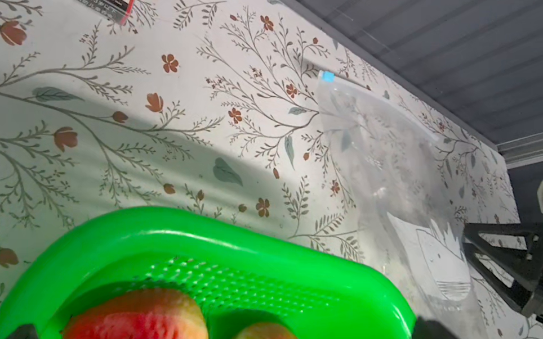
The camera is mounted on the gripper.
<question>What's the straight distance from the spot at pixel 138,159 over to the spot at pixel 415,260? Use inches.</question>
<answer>14</answer>
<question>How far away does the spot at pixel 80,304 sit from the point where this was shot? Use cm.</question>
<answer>20</answer>
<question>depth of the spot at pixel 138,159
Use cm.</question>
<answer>27</answer>
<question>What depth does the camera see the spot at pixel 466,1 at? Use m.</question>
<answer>0.50</answer>
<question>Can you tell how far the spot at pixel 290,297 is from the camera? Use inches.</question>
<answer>10</answer>
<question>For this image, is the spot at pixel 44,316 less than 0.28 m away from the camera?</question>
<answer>Yes.</answer>
